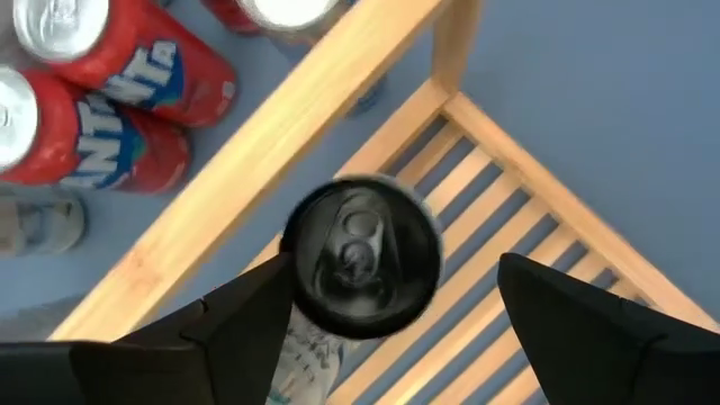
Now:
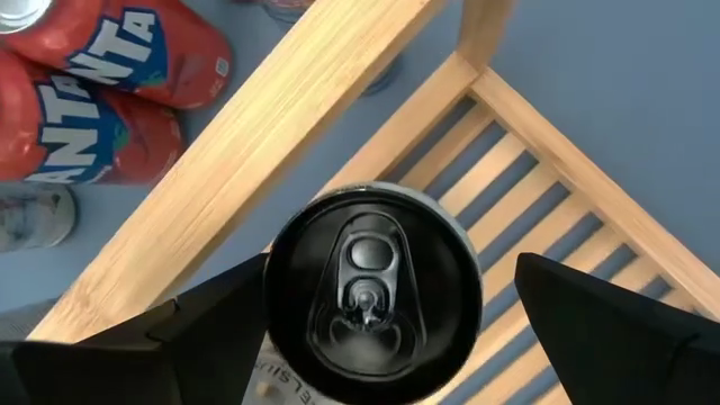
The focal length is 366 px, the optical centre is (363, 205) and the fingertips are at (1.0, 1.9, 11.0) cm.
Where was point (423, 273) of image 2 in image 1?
[401, 240]
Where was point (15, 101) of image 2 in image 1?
[57, 115]
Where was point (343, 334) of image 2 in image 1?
[339, 286]
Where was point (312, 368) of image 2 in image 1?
[314, 310]
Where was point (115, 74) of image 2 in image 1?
[140, 94]
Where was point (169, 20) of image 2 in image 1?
[187, 50]
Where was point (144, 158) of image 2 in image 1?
[156, 168]
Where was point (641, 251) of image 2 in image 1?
[592, 247]
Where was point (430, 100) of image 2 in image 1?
[409, 118]
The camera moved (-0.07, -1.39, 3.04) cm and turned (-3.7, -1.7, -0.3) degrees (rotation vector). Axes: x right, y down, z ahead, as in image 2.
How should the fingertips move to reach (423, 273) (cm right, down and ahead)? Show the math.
In image 1: (401, 240)
Lens distortion: small
Corrected for the turn = (401, 240) rotated by (3.7, 1.7, 0.3) degrees = (412, 217)
Shift in y = 217 - 273 = -56 px
Pixels from centre = 217 - 205 = 12 px
Depth = (focal length * move down - pixels from centre * move ahead) / shift = (366 * (-1.39) - 12 * 3.04) / (-56) = (-508.74 - 36.48) / (-56) = -545.22 / (-56) = 9.7 cm
Right of the camera = (x - centre x) * depth / focal length = (423 - 363) * 9.7 / 366 = 1.6 cm
Down from the camera = (y - centre y) * depth / focal length = (273 - 205) * 9.7 / 366 = 1.8 cm
From the fingertips = (right, down, depth) - fingertips = (1.6, 1.8, 9.7) - (1.0, 1.9, 11.0) = (0.6, -0.1, -1.3) cm
Is that point where the fingertips would close? yes
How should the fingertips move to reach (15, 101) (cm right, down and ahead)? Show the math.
In image 1: (57, 115)
Lens distortion: small
Corrected for the turn = (57, 115) rotated by (3.7, 1.7, 0.3) degrees = (70, 90)
Shift in x = 70 - 15 = 55 px
Pixels from centre = 70 - 363 = -293 px
Depth = (focal length * move right - pixels from centre * move ahead) / shift = (366 * (-0.07) - (-293) * 3.04) / 55 = (-25.62 - (-890.72)) / 55 = 865.1 / 55 = 15.7 cm
Right of the camera ~ -15.2 cm
Down from the camera ~ -4.5 cm
From the fingertips = (right, down, depth) - fingertips = (-15.2, -4.5, 15.7) - (1.0, 1.9, 11.0) = (-16.2, -6.4, 4.7) cm
Is that point where the fingertips would close? no
